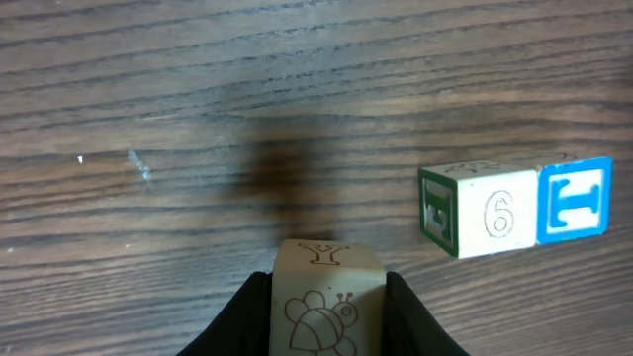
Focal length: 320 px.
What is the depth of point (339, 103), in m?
0.129
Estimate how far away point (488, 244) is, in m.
0.114
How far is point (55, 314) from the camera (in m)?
0.127
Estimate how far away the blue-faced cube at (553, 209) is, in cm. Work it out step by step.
True size ≈ 3.4 cm
Edge pixels: (553, 152), (553, 242)
Apparent size = 242 - 152 = 90 px
Distance = focal length × true size / apparent size = 320 × 3.4 / 90 = 12.1 cm
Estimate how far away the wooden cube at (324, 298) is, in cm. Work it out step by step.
True size ≈ 2.9 cm
Edge pixels: (272, 297), (383, 301)
Apparent size = √((383 - 272)² + (301 - 297)²) = 111 px
Distance = focal length × true size / apparent size = 320 × 2.9 / 111 = 8.4 cm
